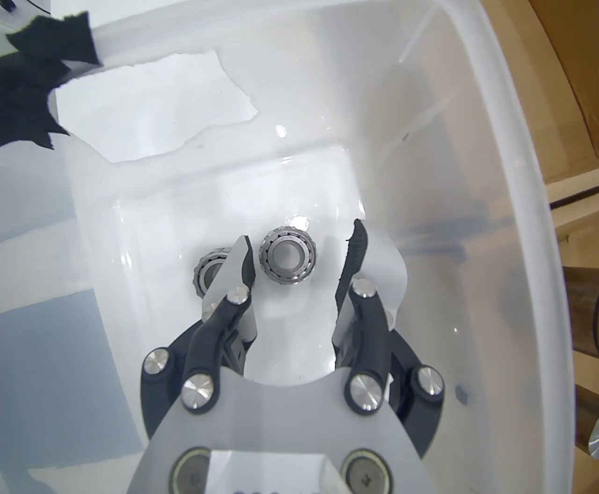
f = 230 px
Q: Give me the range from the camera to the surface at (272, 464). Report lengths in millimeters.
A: 44
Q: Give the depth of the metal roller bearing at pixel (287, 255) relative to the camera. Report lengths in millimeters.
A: 141
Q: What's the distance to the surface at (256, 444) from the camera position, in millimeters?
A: 50
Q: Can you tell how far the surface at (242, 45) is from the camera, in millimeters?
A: 70
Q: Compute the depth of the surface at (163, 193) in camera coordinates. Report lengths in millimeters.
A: 154
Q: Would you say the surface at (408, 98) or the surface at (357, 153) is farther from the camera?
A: surface at (357, 153)
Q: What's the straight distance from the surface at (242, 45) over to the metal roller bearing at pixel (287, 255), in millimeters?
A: 103
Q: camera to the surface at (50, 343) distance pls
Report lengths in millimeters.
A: 150
